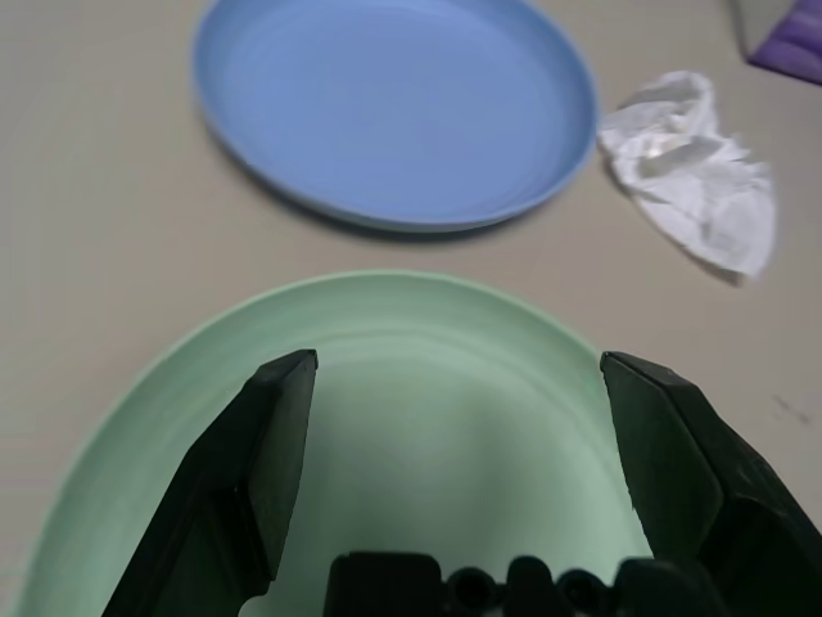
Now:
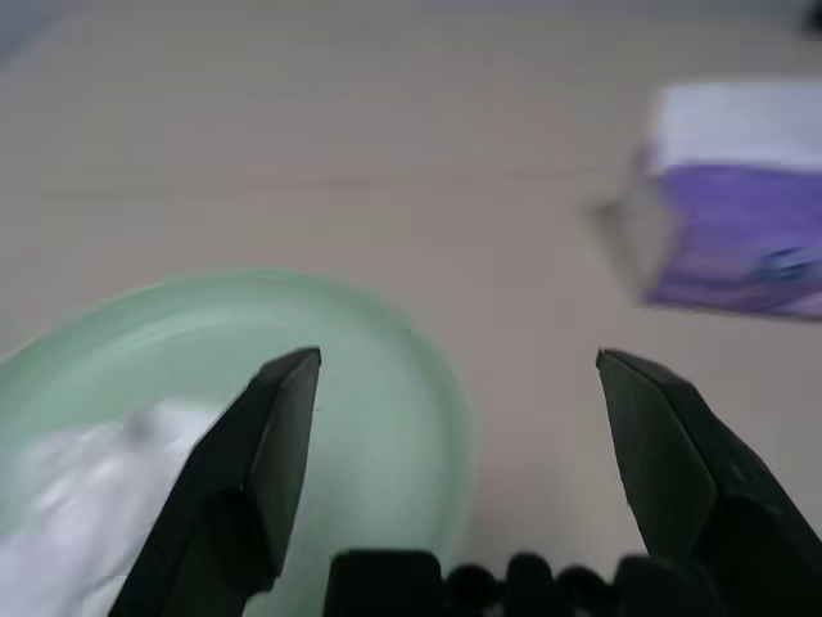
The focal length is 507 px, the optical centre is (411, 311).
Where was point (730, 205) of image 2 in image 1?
out of view
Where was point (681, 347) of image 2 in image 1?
[806, 107]
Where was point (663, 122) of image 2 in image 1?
out of view
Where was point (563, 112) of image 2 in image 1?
out of view
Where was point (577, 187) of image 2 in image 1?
out of view
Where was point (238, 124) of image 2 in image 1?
out of view
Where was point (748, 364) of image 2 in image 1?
out of view
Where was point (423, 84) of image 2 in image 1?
out of view
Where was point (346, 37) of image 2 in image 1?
out of view
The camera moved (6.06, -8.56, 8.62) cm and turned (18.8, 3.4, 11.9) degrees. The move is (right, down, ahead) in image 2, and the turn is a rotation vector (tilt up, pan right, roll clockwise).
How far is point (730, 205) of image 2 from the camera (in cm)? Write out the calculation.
In image 1: out of view, so can't triangulate
Depth by eye: about 28.1 cm
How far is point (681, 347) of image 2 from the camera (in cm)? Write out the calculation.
In image 1: (806, 107)
Lens distortion: small
Without the rotation = (806, 107) rotated by (-18.8, -3.4, -11.9) degrees = (700, 224)
Shift in y = 224 - 347 = -123 px
Pixels from centre = 224 - 311 = -87 px
Depth = (focal length * move down - pixels from centre * move ahead) / shift = (507 * (-8.56) - (-87) * 8.62) / (-123) = (-4339.92 - (-749.94)) / (-123) = -3589.98 / (-123) = 29.2 cm
